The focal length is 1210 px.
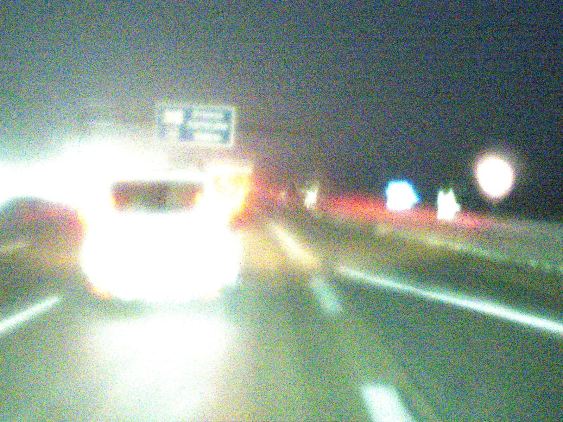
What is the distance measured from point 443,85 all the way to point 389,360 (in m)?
20.9

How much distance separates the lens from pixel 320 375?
9.95 metres

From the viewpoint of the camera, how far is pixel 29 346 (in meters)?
11.7

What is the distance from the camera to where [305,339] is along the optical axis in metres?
12.5

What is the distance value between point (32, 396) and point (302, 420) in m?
2.11

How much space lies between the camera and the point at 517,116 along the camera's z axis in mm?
30756

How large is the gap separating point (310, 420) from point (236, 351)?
11.0 ft

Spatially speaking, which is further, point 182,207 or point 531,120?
point 531,120

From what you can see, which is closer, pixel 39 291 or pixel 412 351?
pixel 412 351

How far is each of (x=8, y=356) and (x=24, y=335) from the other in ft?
3.95

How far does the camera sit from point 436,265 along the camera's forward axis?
31053 mm

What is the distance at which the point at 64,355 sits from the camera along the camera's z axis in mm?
10999

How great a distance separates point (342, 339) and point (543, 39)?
63.6 ft

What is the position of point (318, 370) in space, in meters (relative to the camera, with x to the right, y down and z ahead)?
(0.32, 1.36, 10.38)

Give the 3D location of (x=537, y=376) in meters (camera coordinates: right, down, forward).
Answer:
(2.15, 1.39, 10.15)

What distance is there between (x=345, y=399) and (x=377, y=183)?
123 feet

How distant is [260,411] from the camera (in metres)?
8.38

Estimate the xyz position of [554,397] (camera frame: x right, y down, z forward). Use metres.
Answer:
(2.07, 1.40, 9.14)

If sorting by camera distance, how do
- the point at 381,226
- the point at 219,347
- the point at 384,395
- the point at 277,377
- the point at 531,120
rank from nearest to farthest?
the point at 384,395 → the point at 277,377 → the point at 219,347 → the point at 531,120 → the point at 381,226

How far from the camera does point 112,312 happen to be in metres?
13.5

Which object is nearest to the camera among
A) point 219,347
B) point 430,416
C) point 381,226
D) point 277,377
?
point 430,416

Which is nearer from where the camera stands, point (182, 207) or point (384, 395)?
point (384, 395)

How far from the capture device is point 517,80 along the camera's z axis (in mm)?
30741
